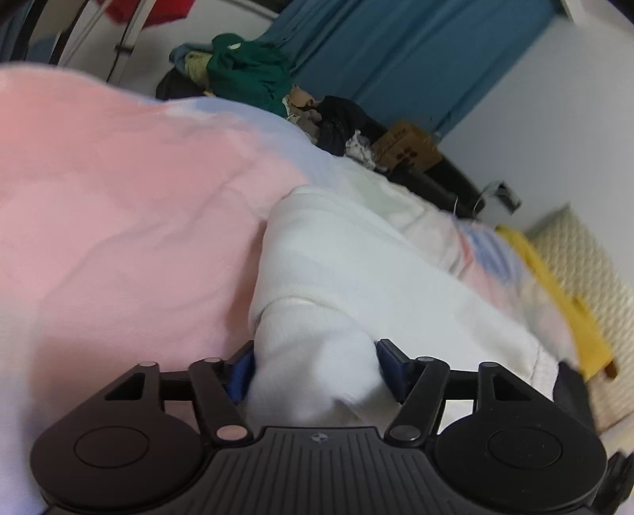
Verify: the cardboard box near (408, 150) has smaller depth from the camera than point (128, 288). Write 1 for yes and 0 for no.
0
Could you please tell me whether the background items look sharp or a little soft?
The items in the background look a little soft and blurry.
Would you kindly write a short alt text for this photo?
A black two-fingered gripper holds bunched white fabric over a pastel-coloured bedspread, with a pile of clothes in the background.
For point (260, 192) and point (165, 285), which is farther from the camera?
point (260, 192)
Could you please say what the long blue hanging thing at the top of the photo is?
It appears to be a blue curtain.
